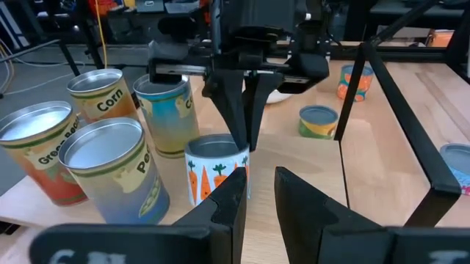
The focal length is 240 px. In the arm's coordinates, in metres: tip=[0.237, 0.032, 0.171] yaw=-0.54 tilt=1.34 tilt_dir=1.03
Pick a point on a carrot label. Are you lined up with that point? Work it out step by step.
Carrot label: pixel (213, 172)
Going straight down, the gripper lands: below the picture
Gap right in the picture ≈ -0.032 m
Gap up in the picture ≈ 0.069 m
Picture right, in the arm's axes = (cos(yaw), sin(yaw)) = (cos(-0.54), sin(-0.54)) = (0.858, -0.514)
Picture up, in the arm's axes = (-sin(yaw), cos(yaw)) = (0.514, 0.858)
Move = gap right * picture right + gap up * picture up = -0.032 * (0.858, -0.514) + 0.069 * (0.514, 0.858) = (0.008, 0.076) m
Goal = tip + move = (0.237, 0.032) + (0.008, 0.076) = (0.245, 0.108) m
Length of the move = sqrt(0.008^2 + 0.076^2) = 0.076 m
Lined up (within 0.02 m)? 0.076 >= 0.02, so no
